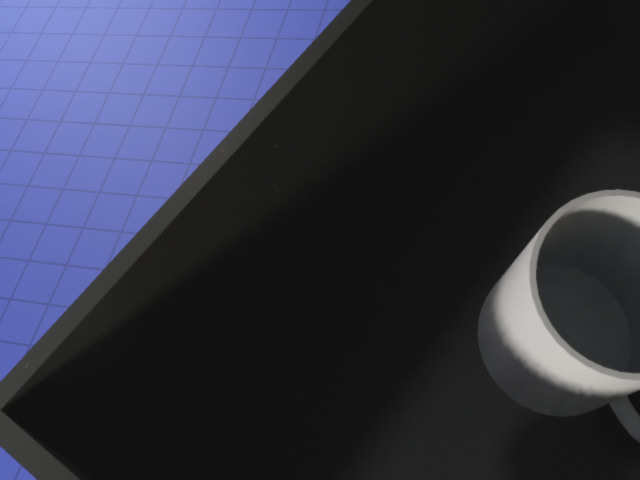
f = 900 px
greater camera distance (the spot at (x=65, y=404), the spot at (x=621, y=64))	The spot at (x=621, y=64)
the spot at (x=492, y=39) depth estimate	64.4cm
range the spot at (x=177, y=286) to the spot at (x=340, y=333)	19.3cm
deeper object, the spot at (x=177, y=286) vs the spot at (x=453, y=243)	The spot at (x=453, y=243)
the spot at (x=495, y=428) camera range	58.1cm
